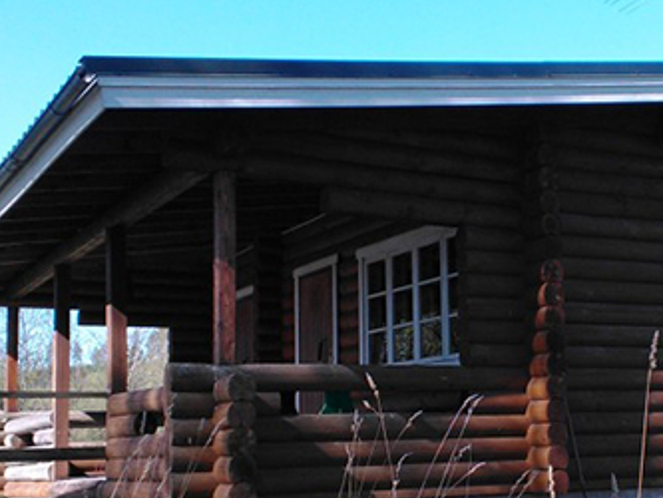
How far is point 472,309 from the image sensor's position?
959cm

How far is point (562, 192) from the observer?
9.93 meters

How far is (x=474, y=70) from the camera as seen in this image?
902 centimetres

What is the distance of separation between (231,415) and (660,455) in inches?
156

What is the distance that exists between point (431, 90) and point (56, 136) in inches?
106

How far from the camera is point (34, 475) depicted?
50.8ft

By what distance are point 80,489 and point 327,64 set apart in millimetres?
4790

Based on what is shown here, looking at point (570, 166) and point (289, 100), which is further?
point (570, 166)

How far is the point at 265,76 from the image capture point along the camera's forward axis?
27.1ft

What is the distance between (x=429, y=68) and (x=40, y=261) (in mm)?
6853

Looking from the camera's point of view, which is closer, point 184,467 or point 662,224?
point 184,467

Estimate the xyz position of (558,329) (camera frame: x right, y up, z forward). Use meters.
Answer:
(1.84, -0.65, 9.50)

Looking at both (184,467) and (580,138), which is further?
(580,138)

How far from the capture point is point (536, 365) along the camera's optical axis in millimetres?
9583

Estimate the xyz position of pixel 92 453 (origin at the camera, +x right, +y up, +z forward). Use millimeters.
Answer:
(-2251, -1951, 11615)

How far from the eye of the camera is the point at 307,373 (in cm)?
865

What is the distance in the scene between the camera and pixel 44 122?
29.0 ft

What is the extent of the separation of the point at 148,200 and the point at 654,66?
430 centimetres

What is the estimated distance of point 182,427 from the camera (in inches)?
332

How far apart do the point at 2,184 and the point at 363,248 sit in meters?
3.69

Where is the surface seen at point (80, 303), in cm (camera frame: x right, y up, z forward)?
(-336, -76, 1675)
